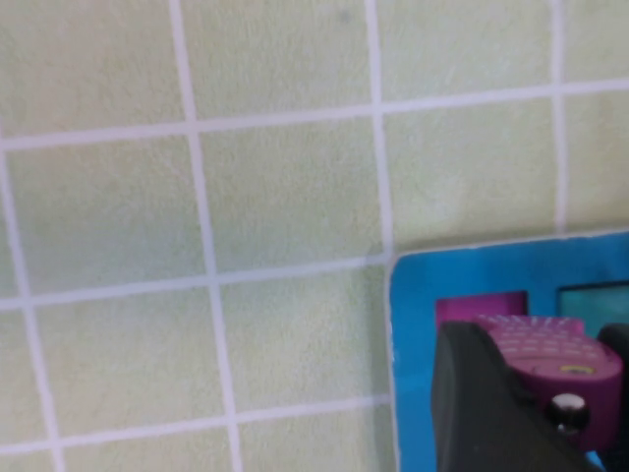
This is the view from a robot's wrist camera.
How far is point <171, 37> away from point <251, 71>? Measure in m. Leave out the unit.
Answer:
0.021
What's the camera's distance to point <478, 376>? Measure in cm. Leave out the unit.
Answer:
9.0
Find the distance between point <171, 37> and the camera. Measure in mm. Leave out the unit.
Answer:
151
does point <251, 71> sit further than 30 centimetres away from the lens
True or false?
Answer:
false
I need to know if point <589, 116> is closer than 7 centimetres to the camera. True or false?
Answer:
false
